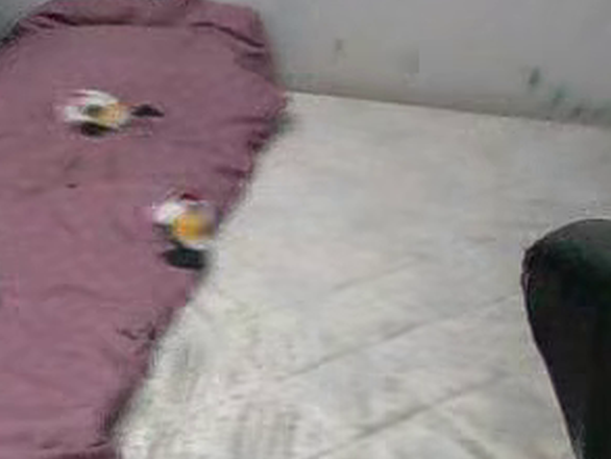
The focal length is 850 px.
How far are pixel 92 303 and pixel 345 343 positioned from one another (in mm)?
240

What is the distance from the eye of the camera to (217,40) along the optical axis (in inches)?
49.33

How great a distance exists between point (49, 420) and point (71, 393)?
0.118ft

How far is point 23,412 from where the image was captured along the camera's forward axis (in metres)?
0.649

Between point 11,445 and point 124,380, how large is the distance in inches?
4.52

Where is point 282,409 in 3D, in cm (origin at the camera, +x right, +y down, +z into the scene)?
(-2.1, 15.1, 72.0)

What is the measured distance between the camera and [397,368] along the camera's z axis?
0.780m

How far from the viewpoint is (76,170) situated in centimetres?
100.4

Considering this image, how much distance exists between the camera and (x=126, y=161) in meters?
1.031

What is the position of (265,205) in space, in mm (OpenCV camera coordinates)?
(-50, -28, 1025)

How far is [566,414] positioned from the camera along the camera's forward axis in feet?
0.334

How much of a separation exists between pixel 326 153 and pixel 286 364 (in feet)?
1.478

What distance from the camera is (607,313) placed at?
89 millimetres

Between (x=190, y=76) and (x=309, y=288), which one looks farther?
(x=190, y=76)

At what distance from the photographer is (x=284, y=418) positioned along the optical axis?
71.0 cm

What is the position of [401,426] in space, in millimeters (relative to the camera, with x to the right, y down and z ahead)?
(75, 160, 716)

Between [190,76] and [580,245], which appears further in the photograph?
[190,76]

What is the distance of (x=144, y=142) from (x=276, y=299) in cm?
33.9

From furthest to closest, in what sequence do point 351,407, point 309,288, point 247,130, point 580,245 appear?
point 247,130
point 309,288
point 351,407
point 580,245

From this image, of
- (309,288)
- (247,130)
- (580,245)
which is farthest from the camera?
(247,130)

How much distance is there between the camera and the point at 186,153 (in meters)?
1.057

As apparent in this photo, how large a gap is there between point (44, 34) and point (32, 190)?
1.362 feet
